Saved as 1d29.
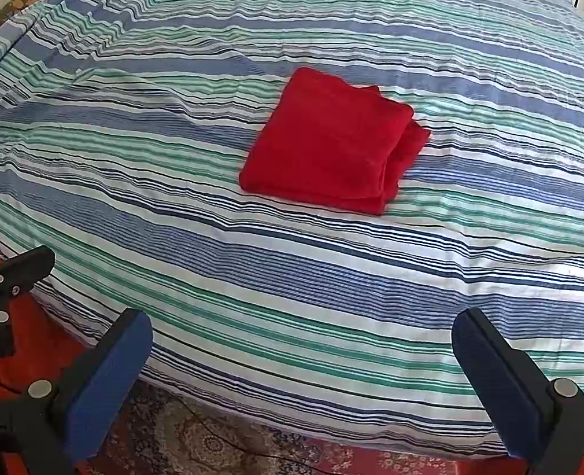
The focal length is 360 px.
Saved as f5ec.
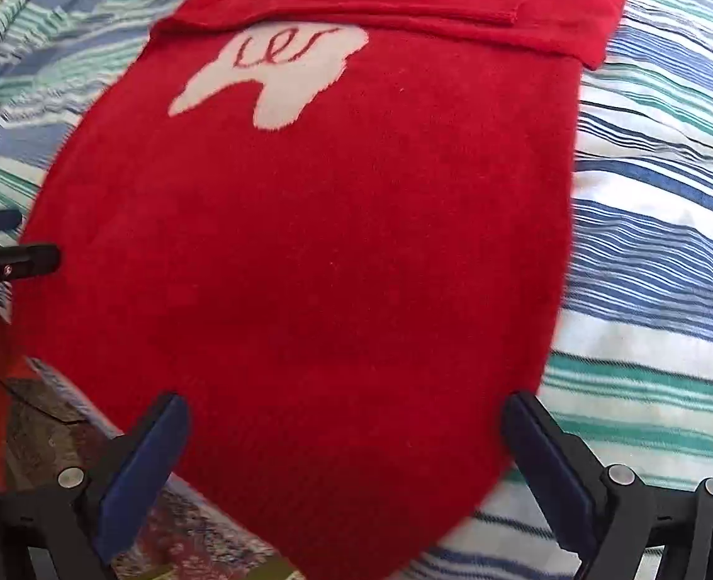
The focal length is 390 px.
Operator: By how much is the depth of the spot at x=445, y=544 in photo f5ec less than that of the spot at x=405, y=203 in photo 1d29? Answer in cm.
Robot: 31.5
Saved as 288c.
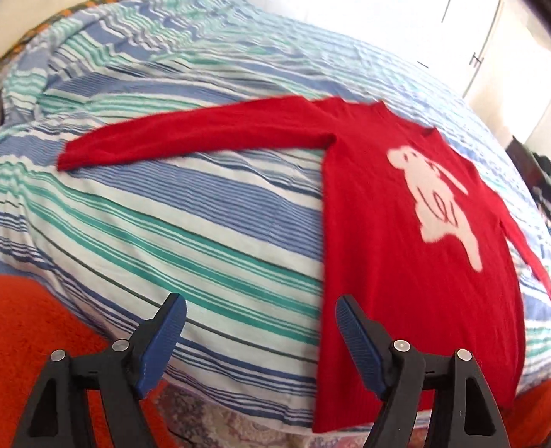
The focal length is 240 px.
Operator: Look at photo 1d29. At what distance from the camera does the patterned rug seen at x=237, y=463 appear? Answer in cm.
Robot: 66.0
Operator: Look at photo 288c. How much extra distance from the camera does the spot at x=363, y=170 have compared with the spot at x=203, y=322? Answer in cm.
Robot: 11.7
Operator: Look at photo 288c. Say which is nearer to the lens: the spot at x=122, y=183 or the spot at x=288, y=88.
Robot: spot at x=122, y=183
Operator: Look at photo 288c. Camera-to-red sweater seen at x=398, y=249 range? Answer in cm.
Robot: 20.1
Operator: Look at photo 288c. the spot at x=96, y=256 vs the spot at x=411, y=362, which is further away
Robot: spot at x=96, y=256
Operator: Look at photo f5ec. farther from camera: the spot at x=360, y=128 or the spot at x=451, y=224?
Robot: spot at x=360, y=128
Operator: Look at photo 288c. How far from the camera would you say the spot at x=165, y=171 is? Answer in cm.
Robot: 20.7
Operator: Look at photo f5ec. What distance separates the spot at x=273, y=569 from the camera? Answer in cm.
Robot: 40.9
